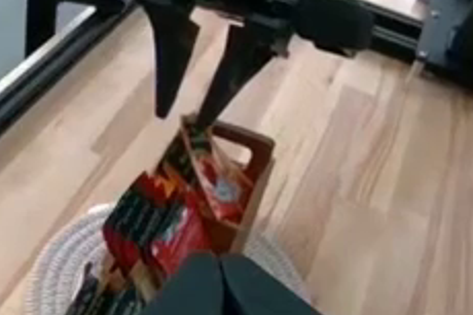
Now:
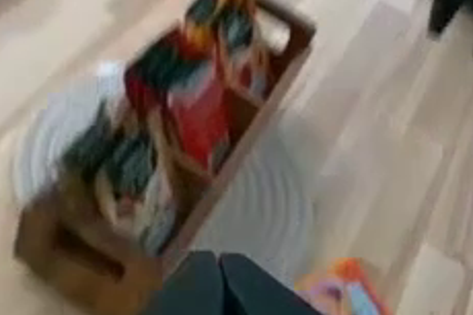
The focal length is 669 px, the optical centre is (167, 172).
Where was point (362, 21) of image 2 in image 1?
[331, 109]
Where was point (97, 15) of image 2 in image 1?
[83, 157]
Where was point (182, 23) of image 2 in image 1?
[157, 159]
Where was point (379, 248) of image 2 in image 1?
out of view
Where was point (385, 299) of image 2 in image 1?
out of view
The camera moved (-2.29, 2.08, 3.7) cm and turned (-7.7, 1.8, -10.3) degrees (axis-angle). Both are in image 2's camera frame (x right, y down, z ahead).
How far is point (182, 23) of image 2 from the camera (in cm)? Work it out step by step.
In image 1: (157, 159)
Lens distortion: small
Corrected for the turn = (157, 159) rotated by (7.7, -1.8, 10.3) degrees = (146, 65)
Shift in y = 65 − 23 = 42 px
Pixels from centre = 65 − 172 = -107 px
Depth = (focal length × move down − pixels from centre × move ahead) ÷ shift = (669 × 2.08 − (-107) × 3.7) ÷ 42 = (1391.52 − (-395.9)) ÷ 42 = 1787.42 ÷ 42 = 42.6 cm
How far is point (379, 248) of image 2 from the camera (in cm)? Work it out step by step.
In image 1: out of view, so can't triangulate
Estimated depth ≈ 45.5 cm
